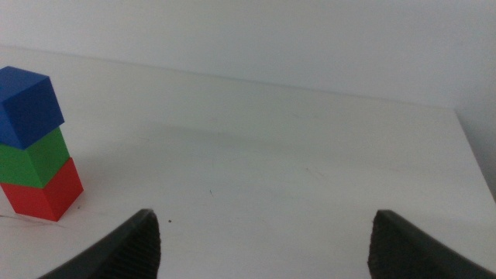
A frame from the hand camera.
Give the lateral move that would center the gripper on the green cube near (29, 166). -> 8.4 in left.
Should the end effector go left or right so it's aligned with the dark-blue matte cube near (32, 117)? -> Left.
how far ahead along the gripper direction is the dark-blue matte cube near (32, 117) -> 8.2 in.
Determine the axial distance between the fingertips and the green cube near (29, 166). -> 8.0 in.
